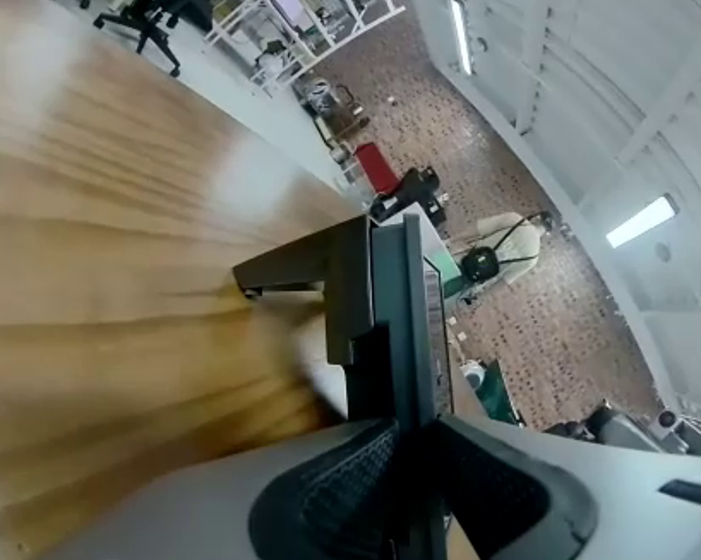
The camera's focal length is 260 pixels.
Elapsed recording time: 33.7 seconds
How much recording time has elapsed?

The elapsed recording time is 33.7 seconds.

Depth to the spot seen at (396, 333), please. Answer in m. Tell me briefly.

0.10 metres.

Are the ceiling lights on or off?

The ceiling lights are on.

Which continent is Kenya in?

Kenya is in Africa.

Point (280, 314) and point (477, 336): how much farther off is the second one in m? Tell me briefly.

2.82 metres, approximately.

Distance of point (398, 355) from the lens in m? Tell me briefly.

Maybe 0.10 metres.

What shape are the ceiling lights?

They are long, narrow rectangles.

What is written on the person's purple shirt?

The shirt is pale, not purple.

